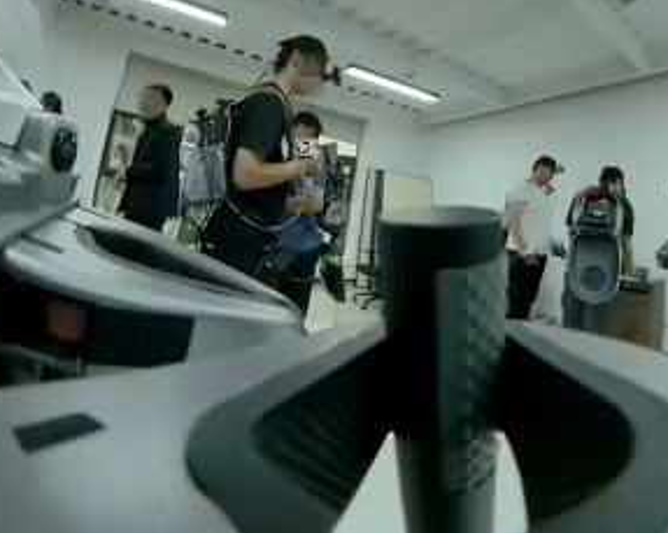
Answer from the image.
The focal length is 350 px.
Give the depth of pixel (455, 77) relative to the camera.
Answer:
Pixel (455, 77) sits about 10.6 feet away.
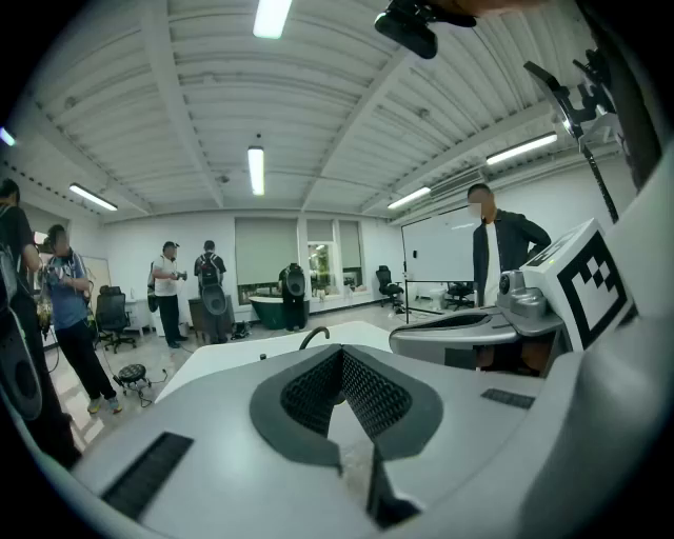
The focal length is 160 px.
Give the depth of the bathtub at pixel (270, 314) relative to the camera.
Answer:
The bathtub at pixel (270, 314) sits about 9.7 feet away.
